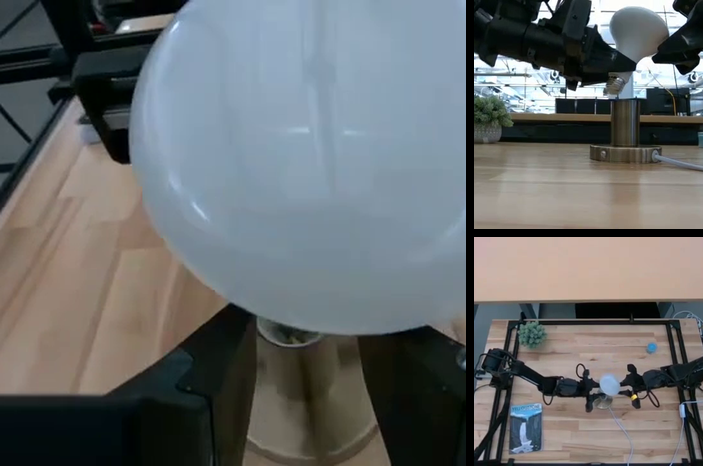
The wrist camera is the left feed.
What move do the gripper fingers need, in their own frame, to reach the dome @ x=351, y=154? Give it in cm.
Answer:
right by 0.4 cm, up by 4.4 cm, back by 2.4 cm
